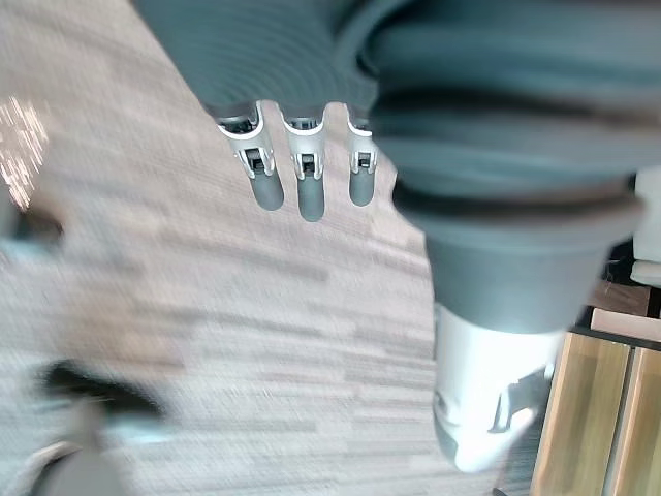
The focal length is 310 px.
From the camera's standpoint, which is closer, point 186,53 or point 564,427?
point 186,53

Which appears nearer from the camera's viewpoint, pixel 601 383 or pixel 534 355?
pixel 534 355

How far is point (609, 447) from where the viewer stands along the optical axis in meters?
0.837

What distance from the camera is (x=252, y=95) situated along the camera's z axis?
0.088 m

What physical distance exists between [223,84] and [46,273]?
1.783 ft

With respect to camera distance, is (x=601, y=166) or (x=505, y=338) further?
(x=505, y=338)

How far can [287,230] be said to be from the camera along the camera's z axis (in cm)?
63.5

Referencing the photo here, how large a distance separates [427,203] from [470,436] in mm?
51

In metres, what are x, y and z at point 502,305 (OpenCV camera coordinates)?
(0.033, 0.010, 0.063)

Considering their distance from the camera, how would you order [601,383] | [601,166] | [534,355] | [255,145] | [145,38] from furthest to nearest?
[601,383] → [145,38] → [255,145] → [534,355] → [601,166]

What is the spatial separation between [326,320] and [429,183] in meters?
0.643

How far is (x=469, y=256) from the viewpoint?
0.203ft

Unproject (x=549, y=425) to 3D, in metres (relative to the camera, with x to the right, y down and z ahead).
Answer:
(0.612, 0.489, 0.911)

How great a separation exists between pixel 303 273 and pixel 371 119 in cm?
59.9

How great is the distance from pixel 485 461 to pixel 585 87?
7.6 cm

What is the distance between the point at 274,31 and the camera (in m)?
0.064

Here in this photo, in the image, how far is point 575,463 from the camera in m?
0.887

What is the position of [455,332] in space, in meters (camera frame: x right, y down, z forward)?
(0.027, 0.017, 0.073)

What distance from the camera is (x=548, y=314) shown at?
2.41 inches

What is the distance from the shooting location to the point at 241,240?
0.588 meters

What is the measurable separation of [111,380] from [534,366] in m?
0.625

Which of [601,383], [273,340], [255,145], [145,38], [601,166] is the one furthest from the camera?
[601,383]

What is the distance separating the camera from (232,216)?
575 millimetres
